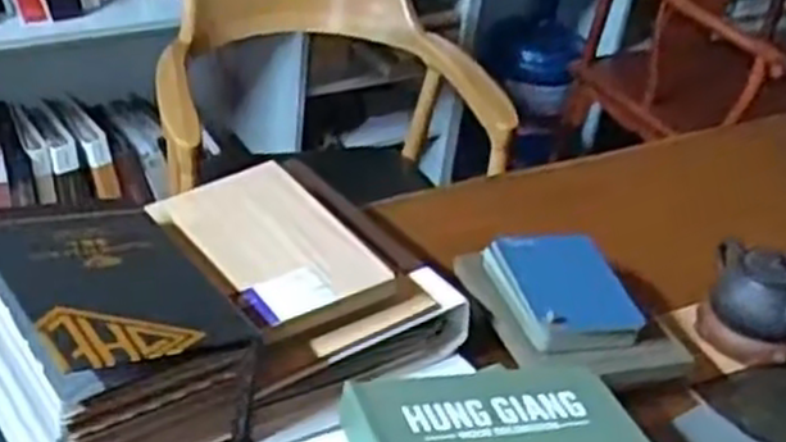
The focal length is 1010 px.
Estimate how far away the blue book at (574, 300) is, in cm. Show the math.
Endpoints: (481, 253), (647, 324)
True span ≈ 17.1 cm
Span in pixels = √((647 − 481)² + (324 − 253)²) = 181 px
Depth = focal length × true span / span in pixels = 1010 × 17.1 / 181 = 95.4 cm
